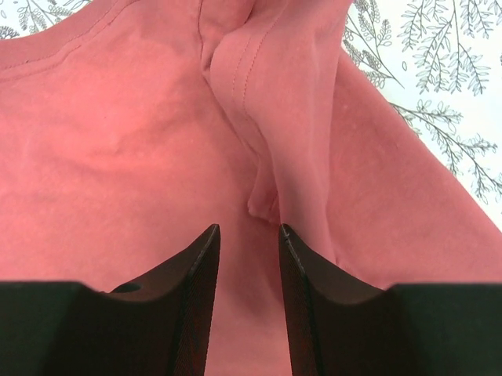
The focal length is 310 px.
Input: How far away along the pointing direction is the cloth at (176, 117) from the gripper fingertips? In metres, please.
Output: 0.080 m
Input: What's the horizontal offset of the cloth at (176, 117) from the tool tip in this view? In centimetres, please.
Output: 4.6 cm to the left
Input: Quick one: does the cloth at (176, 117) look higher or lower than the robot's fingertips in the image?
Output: higher
